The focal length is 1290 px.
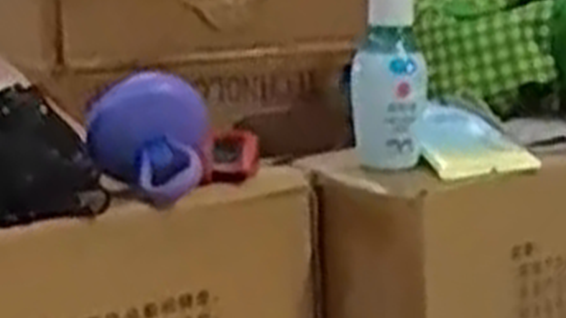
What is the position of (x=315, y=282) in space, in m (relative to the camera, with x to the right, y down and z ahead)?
(0.017, 0.064, 0.674)

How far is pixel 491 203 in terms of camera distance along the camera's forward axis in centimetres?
65.3

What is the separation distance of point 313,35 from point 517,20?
0.655ft

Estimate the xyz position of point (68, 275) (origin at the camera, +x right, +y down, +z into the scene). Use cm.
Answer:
(-9.5, 5.2, 57.6)

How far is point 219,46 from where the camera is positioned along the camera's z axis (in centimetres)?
88.9

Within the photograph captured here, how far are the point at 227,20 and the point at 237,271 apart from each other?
287mm

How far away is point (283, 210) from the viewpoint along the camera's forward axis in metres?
0.649

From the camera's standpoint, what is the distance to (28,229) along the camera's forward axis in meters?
0.564

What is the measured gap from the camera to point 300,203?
0.658m

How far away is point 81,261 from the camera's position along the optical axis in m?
0.579

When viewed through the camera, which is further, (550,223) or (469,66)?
(469,66)

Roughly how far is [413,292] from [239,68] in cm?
28.0

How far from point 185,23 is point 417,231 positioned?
0.992ft

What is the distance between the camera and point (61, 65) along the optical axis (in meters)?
0.825

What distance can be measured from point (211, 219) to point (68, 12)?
0.870 ft

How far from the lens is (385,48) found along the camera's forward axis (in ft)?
2.176

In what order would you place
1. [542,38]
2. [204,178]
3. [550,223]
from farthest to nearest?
1. [542,38]
2. [550,223]
3. [204,178]

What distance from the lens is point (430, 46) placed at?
0.779 meters

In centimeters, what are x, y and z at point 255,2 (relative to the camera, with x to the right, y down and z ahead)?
(-1.9, -10.8, 88.4)

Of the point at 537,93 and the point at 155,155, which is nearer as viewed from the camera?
the point at 155,155

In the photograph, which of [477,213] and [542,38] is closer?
[477,213]

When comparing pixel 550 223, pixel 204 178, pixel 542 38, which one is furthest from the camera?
pixel 542 38

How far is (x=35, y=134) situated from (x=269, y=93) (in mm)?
320
